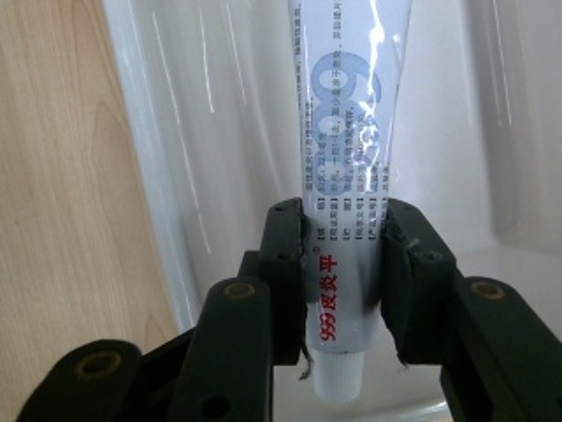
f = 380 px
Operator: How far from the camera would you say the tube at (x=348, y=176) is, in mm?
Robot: 84
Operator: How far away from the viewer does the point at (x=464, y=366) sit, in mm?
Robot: 67
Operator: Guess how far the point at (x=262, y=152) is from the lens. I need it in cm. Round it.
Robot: 22
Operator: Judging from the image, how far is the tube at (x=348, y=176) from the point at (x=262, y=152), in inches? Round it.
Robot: 6
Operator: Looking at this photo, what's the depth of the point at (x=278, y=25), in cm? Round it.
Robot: 21
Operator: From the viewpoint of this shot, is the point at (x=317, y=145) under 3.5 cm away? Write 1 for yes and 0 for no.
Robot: 0
